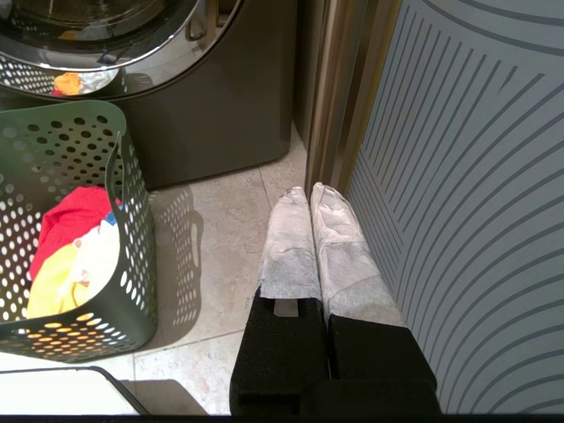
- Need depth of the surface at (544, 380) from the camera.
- 8.7 inches
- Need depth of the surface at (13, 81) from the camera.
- 23.2 inches
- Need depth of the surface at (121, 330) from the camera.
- 22.8 inches
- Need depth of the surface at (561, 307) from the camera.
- 7.8 inches
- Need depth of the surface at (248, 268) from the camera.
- 31.8 inches
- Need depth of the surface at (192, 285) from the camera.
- 30.8 inches
